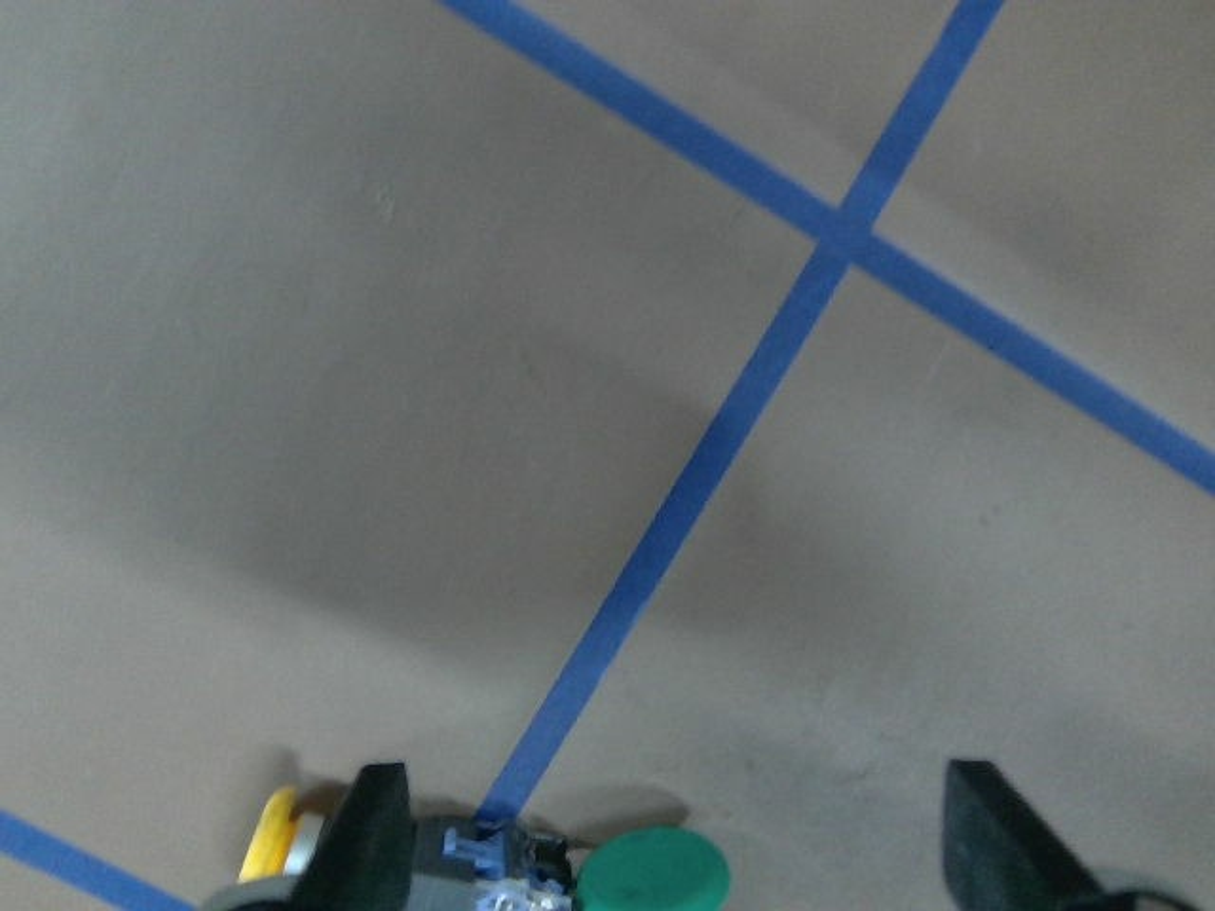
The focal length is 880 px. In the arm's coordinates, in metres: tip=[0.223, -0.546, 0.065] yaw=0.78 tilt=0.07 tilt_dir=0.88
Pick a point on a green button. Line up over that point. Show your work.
Green button: pixel (652, 868)
Spot straight below the gripper: (642, 654)
Gap right in the image ≈ 0.000 m
Gap up in the image ≈ -0.047 m
Image right, in the arm's axes = (cos(yaw), sin(yaw)) = (cos(0.78), sin(0.78)) = (0.711, 0.703)
Image up, in the arm's axes = (-sin(yaw), cos(yaw)) = (-0.703, 0.711)
Move = gap right * image right + gap up * image up = 0.000 * (0.711, 0.703) + (-0.047) * (-0.703, 0.711) = (0.033, -0.033) m
Target = tip + move = (0.223, -0.546) + (0.033, -0.033) = (0.256, -0.579) m
Length of the move = sqrt(0.033^2 + (-0.033)^2) = 0.047 m
Lined up to begin with (within 0.02 m)? 0.047 >= 0.02, so no
